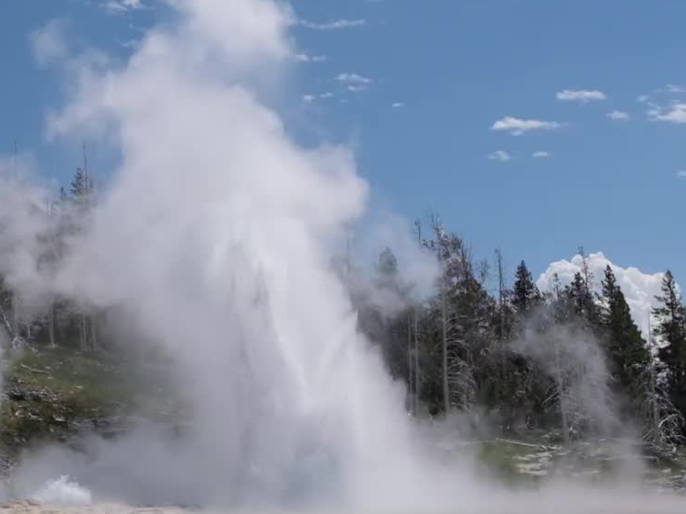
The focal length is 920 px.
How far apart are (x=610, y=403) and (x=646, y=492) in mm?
17547

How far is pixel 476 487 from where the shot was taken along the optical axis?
3781 centimetres

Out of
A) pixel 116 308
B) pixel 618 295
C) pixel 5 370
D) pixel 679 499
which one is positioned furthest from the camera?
pixel 618 295

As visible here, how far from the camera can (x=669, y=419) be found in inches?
2204

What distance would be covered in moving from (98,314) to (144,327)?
12511 millimetres

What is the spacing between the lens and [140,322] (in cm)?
4806

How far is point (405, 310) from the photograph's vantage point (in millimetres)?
61607

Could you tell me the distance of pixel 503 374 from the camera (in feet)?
199

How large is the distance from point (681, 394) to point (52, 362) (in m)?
39.9

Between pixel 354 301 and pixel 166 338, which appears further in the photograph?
pixel 354 301

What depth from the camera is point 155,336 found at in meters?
45.3

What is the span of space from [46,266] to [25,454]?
2021 cm

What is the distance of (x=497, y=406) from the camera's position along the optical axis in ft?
190

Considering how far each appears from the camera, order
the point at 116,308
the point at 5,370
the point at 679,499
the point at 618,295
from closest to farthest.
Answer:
the point at 679,499, the point at 5,370, the point at 116,308, the point at 618,295

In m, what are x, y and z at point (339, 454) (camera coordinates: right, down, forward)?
(-0.14, 6.58, 30.76)

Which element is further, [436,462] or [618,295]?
[618,295]

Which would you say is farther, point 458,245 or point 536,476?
point 458,245

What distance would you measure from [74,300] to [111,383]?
990 cm

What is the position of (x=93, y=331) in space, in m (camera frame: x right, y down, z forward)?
(-15.82, 4.74, 57.44)

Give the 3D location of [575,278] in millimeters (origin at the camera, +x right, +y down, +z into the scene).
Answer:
(19395, 1784, 79384)

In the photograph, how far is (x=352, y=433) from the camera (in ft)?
104

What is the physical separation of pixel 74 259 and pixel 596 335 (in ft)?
111

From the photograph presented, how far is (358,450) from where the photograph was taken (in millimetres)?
31741
